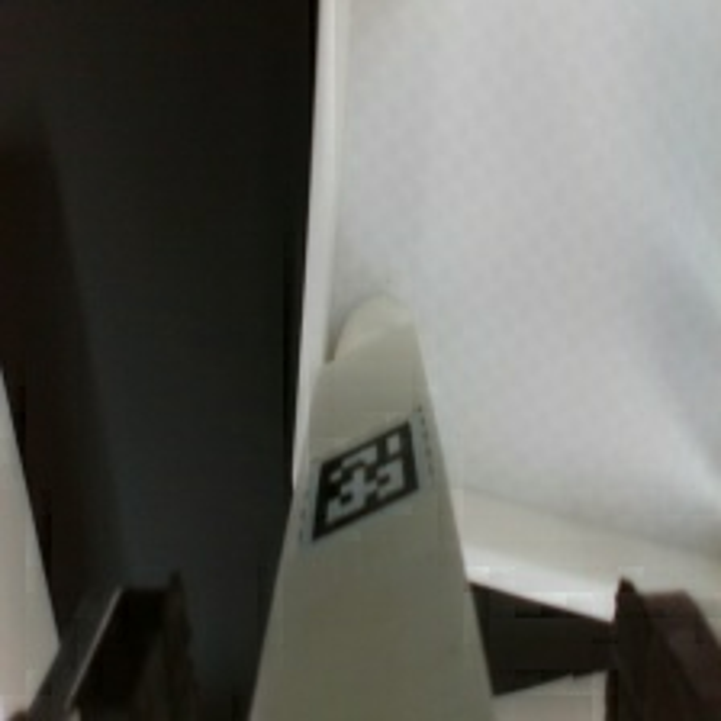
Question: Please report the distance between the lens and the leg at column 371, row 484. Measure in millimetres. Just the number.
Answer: 95

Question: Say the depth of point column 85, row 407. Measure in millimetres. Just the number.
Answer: 189

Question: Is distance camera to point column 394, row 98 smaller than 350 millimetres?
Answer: yes

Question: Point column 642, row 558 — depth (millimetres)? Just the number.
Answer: 186

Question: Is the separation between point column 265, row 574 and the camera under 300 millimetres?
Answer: yes

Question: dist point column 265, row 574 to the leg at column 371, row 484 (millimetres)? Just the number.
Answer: 116

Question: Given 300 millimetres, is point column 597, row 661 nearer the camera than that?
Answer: yes

